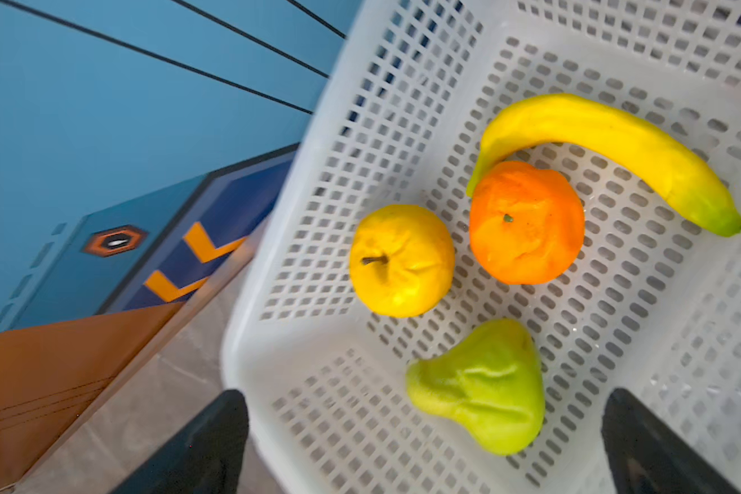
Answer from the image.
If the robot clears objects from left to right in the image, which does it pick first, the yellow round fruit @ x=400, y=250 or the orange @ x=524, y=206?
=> the yellow round fruit
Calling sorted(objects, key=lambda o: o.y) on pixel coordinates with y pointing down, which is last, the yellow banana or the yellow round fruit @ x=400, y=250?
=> the yellow round fruit
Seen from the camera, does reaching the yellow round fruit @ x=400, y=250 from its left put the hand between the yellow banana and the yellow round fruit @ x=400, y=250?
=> no
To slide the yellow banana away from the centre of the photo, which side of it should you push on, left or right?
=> left
